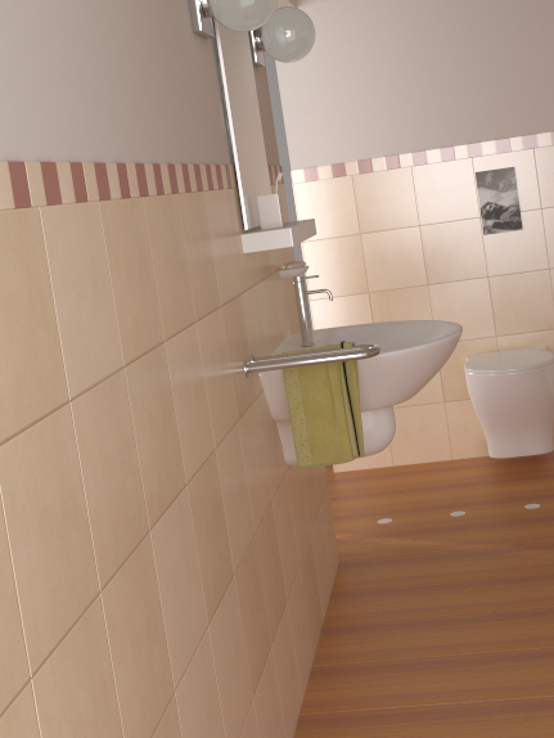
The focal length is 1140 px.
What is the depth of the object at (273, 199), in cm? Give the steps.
Opposite edges: (275, 172), (274, 228)
Real size ≈ 15.4 cm
Size in the image = √((275 - 274)² + (228 - 172)²) = 56 px
Depth = focal length · real size / size in the image = 1140 · 15.4 / 56 = 313.5 cm
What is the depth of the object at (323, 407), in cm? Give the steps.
Opposite edges: (319, 364), (330, 464)
Real size ≈ 25.5 cm
Size in the image = √((330 - 319)² + (464 - 364)²) = 101 px
Depth = focal length · real size / size in the image = 1140 · 25.5 / 101 = 287.8 cm
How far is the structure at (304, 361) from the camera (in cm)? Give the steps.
Opposite edges: (244, 366), (380, 347)
Real size ≈ 34.0 cm
Size in the image = √((380 - 244)² + (366 - 347)²) = 137 px
Depth = focal length · real size / size in the image = 1140 · 34.0 / 137 = 282.9 cm
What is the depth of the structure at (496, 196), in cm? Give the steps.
Opposite edges: (493, 169), (502, 232)
Real size ≈ 27.8 cm
Size in the image = √((502 - 493)² + (232 - 169)²) = 64 px
Depth = focal length · real size / size in the image = 1140 · 27.8 / 64 = 495.2 cm
